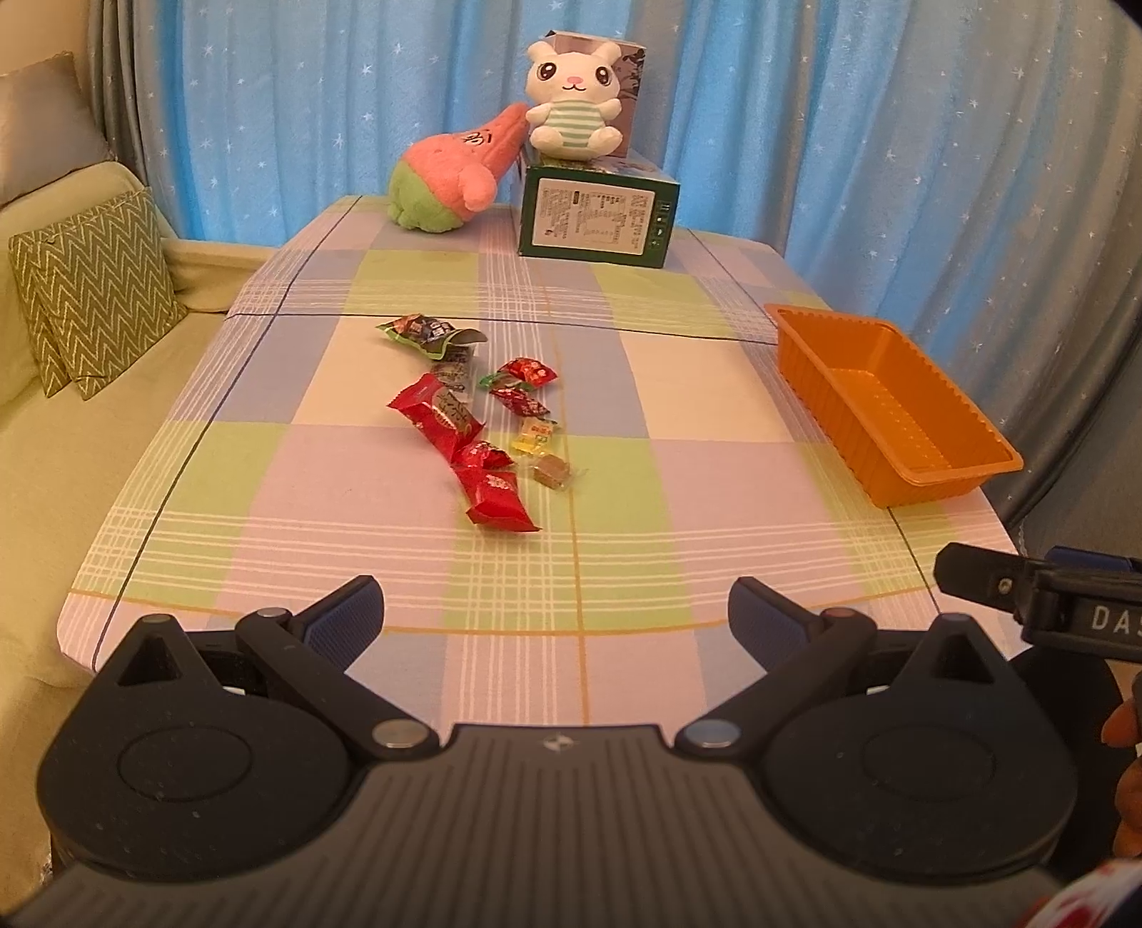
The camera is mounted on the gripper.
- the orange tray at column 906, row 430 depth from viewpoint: 51 cm
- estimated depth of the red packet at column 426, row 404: 37 cm
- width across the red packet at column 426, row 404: 4 cm
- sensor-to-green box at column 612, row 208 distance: 64 cm
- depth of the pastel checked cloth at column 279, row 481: 35 cm
